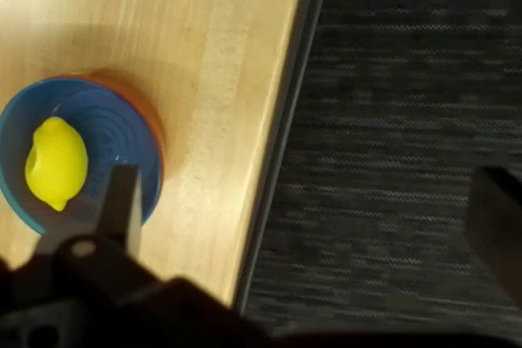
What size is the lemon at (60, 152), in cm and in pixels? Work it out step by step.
Actual size ≈ 5.6 cm
Opposite edges: (46, 203), (69, 125)
Size in the image = √((69 − 46)² + (203 − 125)²) = 81 px
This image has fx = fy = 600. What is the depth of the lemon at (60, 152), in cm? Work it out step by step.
Depth = focal length × actual size ÷ size in the image = 600 × 5.6 ÷ 81 = 41.5 cm
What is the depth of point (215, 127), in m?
0.41
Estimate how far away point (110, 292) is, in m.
0.10
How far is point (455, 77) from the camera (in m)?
1.34
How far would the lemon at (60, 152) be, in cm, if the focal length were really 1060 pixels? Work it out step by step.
Depth = focal length × actual size ÷ size in the image = 1060 × 5.6 ÷ 81 = 73.3 cm
